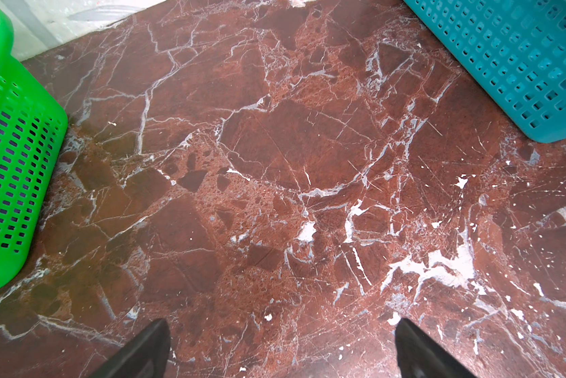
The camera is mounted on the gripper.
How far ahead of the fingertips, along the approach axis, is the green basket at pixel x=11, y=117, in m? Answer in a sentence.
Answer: Projected onto the approach axis, the distance from the fingertips to the green basket at pixel x=11, y=117 comes to 0.153 meters.
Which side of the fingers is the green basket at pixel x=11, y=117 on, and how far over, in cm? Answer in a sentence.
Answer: In the left-right direction, the green basket at pixel x=11, y=117 is displaced from the claw by 23.7 centimeters left.
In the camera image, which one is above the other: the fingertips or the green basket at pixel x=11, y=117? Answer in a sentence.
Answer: In the camera image, the green basket at pixel x=11, y=117 is above the fingertips.
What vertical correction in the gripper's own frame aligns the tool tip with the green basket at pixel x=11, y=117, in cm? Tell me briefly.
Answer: Move the gripper 6.0 centimeters up.
